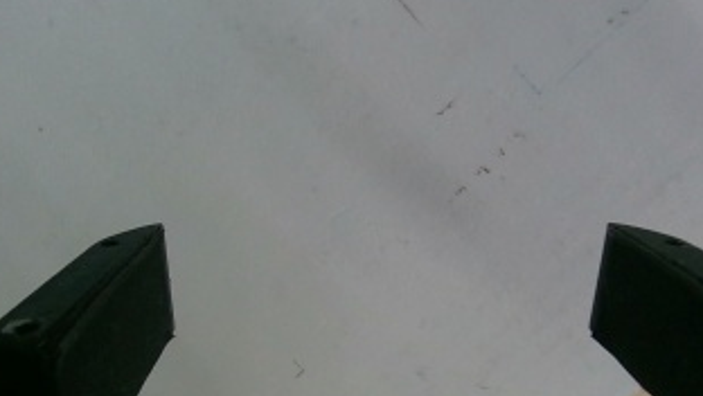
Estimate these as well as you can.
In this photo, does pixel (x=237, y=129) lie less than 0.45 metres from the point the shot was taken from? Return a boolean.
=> true
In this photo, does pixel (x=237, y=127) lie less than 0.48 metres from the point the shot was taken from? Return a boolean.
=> true
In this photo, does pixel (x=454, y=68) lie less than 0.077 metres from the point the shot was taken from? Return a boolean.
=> false
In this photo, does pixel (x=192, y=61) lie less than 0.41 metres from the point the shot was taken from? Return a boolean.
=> true
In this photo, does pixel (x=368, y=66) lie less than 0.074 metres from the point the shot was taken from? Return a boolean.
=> false
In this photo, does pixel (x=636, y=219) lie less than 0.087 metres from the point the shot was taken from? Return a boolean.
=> false
